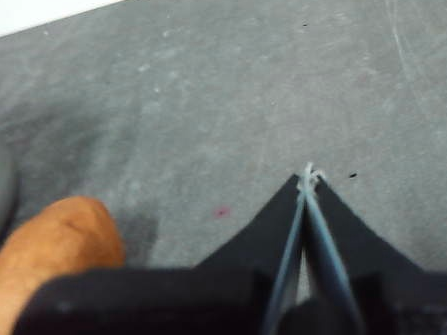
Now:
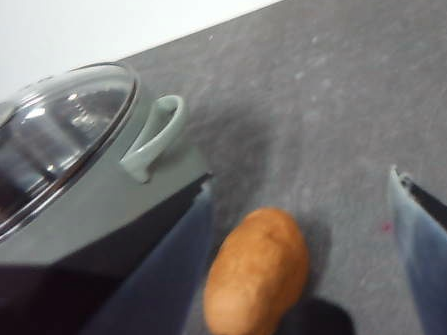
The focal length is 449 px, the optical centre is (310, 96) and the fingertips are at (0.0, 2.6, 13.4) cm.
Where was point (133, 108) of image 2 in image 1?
out of view
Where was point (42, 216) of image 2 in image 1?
out of view
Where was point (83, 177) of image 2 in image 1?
out of view
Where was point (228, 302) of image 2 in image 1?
[1, 303]
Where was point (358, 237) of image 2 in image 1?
[188, 226]
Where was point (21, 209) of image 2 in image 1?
out of view
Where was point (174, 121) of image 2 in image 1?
out of view
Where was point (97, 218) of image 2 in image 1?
out of view
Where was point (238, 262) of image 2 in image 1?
[21, 256]
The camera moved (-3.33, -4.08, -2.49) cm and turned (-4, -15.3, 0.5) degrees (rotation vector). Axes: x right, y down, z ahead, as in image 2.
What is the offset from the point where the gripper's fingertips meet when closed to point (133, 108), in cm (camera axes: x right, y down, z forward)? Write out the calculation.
In image 1: out of view, so can't triangulate
Depth by eye: about 33.8 cm
Right of the camera = (x - centre x) * depth / focal length = (133 - 310) * 33.8 / 449 = -13.3 cm
Down from the camera = (y - centre y) * depth / focal length = (108 - 96) * 33.8 / 449 = 0.9 cm
From the fingertips = (right, down, depth) - fingertips = (-13.3, 0.9, 33.8) - (0.0, 2.6, 13.4) = (-13.3, -1.7, 20.4) cm
Would closing now pinch that exact spot? no
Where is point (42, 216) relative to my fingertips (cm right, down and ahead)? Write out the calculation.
In image 1: out of view, so can't triangulate
Depth by eye: about 27.4 cm
Right of the camera: about -16.2 cm
Down from the camera: about 7.3 cm
From the fingertips = (right, down, depth) - fingertips = (-16.2, 7.3, 27.4) - (0.0, 2.6, 13.4) = (-16.2, 4.7, 14.0) cm
Would closing now pinch that exact spot? no
